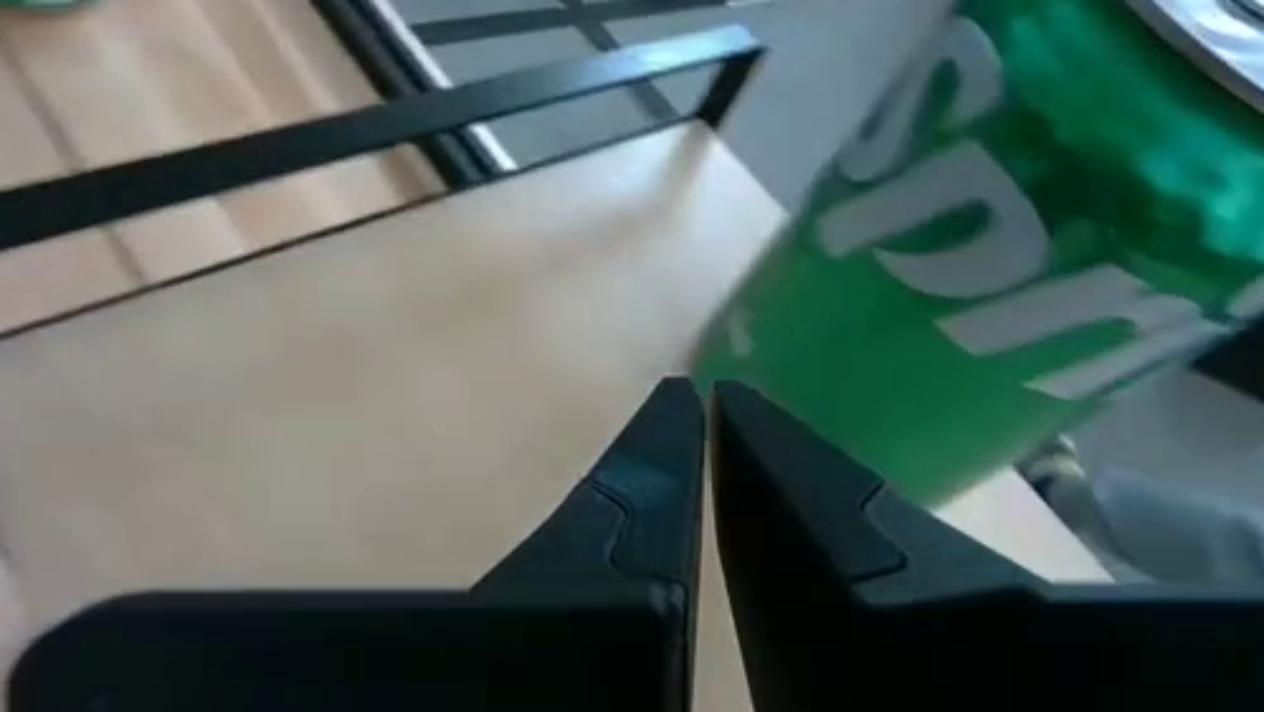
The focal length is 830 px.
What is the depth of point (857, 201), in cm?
14.5
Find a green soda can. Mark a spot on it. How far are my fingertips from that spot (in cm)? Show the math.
Where the fingertips would meet: pixel (724, 423), depth ≈ 10.9 cm
Green soda can: pixel (1100, 183), depth ≈ 11.3 cm
Ahead = object depth − fingertip depth = 11.3 − 10.9 = 0.4 cm
Right of the fingertips ≈ 5.2 cm
Down from the fingertips ≈ -3.2 cm
Distance = √(ahead² + right² + down²) = √(0.4² + 5.2² + (-3.2)²) = 6.1 cm
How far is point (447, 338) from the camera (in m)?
0.18
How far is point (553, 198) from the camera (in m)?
0.21
